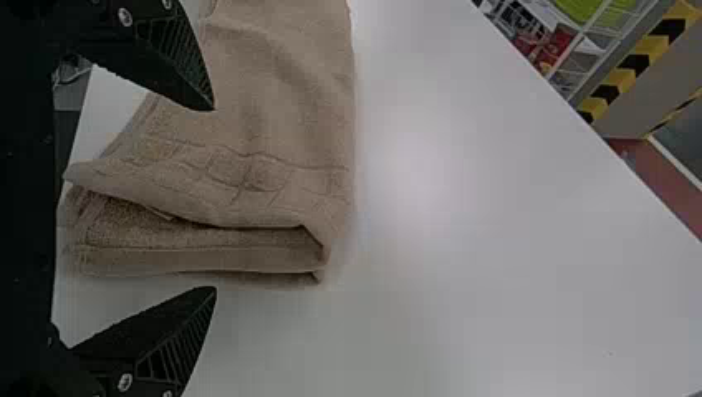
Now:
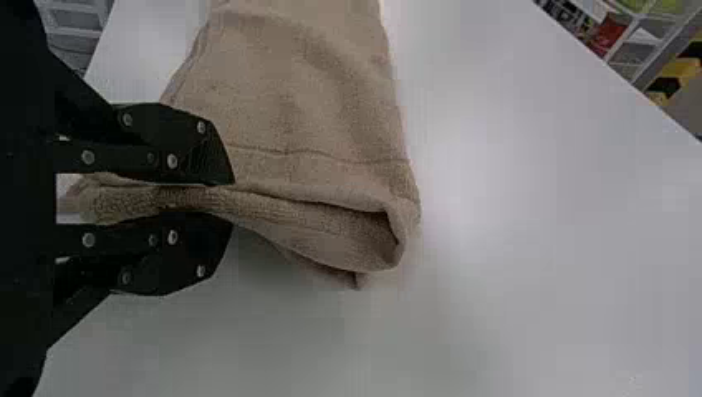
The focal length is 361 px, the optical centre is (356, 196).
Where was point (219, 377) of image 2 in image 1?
[225, 330]
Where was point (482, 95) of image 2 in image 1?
[438, 104]
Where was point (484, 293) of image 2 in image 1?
[431, 268]
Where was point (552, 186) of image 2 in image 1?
[490, 184]
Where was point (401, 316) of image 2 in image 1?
[366, 286]
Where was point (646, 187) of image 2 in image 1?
[566, 186]
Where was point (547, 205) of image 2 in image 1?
[485, 200]
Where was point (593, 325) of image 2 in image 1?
[513, 292]
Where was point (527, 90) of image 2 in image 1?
[476, 100]
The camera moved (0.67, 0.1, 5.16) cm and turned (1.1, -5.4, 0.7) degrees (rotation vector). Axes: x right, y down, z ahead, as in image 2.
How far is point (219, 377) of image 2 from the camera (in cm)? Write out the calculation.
In image 1: (225, 330)
Lens distortion: small
Without the rotation = (225, 330) rotated by (-1.1, 5.4, -0.7) degrees = (263, 335)
Disparity in x = 263 - 219 = 44 px
Pixels from centre = 263 - 356 = -93 px
Depth = (focal length · move right - pixels from centre · move ahead) / disparity = (361 · 0.67 - (-93) · 5.16) / 44 = (241.87 - (-479.88)) / 44 = 721.75 / 44 = 16.4 cm
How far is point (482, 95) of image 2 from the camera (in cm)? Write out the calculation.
In image 1: (438, 104)
Lens distortion: small
Without the rotation = (438, 104) rotated by (-1.1, 5.4, -0.7) degrees = (473, 108)
Disparity in y = 108 - 95 = 13 px
Pixels from centre = 108 - 196 = -88 px
Depth = (focal length · move down - pixels from centre · move ahead) / disparity = (361 · 0.1 - (-88) · 5.16) / 13 = (36.1 - (-454.08)) / 13 = 490.18 / 13 = 37.7 cm
